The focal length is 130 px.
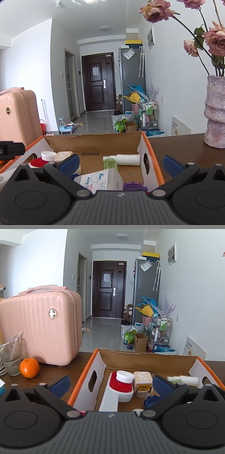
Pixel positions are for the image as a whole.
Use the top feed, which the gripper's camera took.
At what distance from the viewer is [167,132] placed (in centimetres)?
145.4

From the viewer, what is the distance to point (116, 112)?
4119 mm

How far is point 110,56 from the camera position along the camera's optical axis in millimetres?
4275

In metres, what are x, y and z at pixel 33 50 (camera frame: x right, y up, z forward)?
(-1.786, 1.436, 2.271)

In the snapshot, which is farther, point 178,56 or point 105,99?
point 105,99

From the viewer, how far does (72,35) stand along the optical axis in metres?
3.414

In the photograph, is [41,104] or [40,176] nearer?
[40,176]

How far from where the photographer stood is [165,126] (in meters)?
1.545

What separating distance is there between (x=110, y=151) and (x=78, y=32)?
4056 mm

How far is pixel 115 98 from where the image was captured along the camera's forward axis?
15.121 feet

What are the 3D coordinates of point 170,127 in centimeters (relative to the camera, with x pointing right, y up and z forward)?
(66.6, -15.9, 136.1)

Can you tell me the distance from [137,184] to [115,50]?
4.598 meters

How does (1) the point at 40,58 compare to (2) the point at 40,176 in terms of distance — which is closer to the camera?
(2) the point at 40,176

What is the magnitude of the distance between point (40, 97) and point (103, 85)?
8.053ft

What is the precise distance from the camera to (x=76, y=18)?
2.422m

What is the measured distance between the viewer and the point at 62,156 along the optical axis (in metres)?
0.271

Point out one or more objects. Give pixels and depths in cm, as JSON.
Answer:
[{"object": "bottle", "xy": [100, 180], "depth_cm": 17.9}, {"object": "vase", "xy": [221, 112], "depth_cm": 28.9}]

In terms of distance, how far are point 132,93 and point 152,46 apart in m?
1.042
